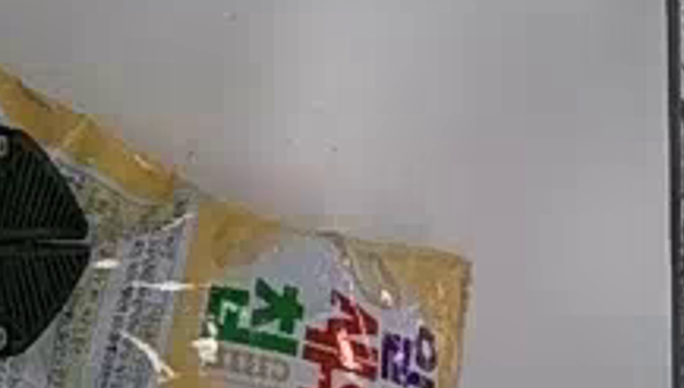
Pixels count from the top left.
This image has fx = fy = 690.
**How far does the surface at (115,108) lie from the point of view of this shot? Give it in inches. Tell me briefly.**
The surface at (115,108) sits 9.6 in from the camera.

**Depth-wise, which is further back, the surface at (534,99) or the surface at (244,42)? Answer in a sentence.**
Of the surface at (534,99) and the surface at (244,42), the more remote from the camera is the surface at (534,99).

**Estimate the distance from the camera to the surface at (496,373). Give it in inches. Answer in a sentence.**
The image puts the surface at (496,373) at a depth of 14.1 in.

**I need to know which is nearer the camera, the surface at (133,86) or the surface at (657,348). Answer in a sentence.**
The surface at (133,86) and the surface at (657,348) differ in depth, and the closer of them is the surface at (133,86).

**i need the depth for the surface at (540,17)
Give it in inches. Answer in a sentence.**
From the viewpoint of this photo, the surface at (540,17) is 17.5 in away.

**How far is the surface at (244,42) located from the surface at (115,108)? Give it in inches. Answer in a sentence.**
A straight line from the surface at (244,42) to the surface at (115,108) would be 2.7 in long.

